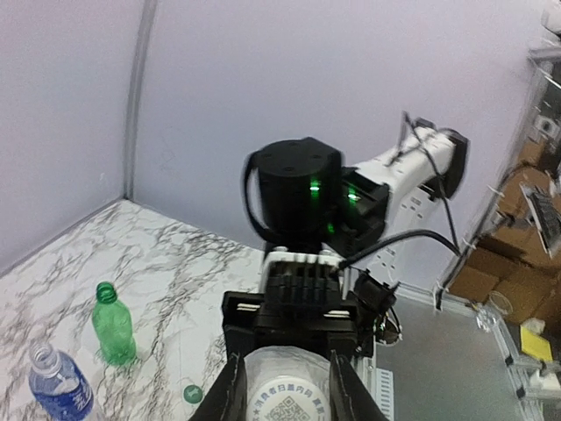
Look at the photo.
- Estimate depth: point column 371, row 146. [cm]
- 67.4cm.
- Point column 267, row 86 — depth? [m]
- 0.670m.
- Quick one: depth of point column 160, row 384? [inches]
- 15.3in.
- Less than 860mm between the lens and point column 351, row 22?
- Yes.
